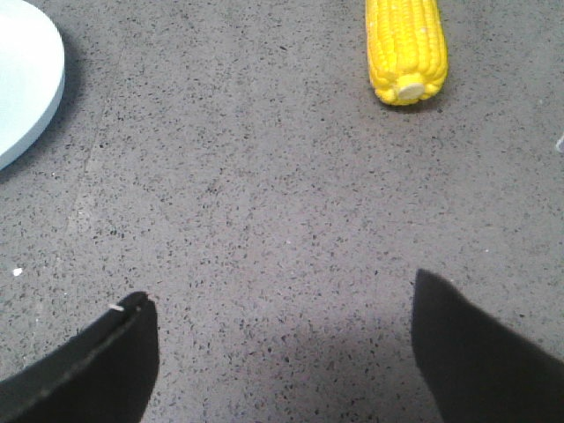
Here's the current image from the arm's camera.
**Question:** Calculate the distance from pixel (536,28) to pixel (266,305). In cm, please.
**Answer:** Approx. 30.6 centimetres.

**Question:** At what distance from the camera does pixel (33,106) appear (cm)?
**Answer:** Approx. 30.2 centimetres.

**Question:** I need to know which of pixel (393,404) and pixel (442,267) is farther from the camera.
**Answer:** Pixel (442,267).

**Question:** camera distance: pixel (560,219) less than pixel (536,28)?
**Answer:** Yes.

**Question:** Estimate how far from the lens pixel (429,41) is. In cm, please.
**Answer:** Approx. 27.7 centimetres.

**Question:** I want to know how far pixel (266,305) is from the camera. In cm, please.
**Answer:** Approx. 24.1 centimetres.

